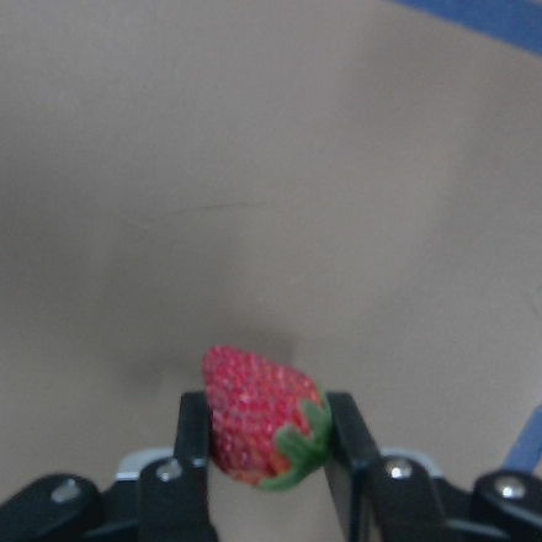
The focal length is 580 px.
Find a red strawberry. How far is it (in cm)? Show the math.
Location: (270, 412)
Edges: (266, 360), (266, 489)
Apparent size = 489 − 360 = 129 px
Physical size ≈ 3.0 cm
Depth = focal length × physical size / apparent size = 580 × 3.0 / 129 = 13.5 cm
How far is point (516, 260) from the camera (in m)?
0.150
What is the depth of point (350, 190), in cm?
14.5
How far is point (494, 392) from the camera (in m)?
0.163
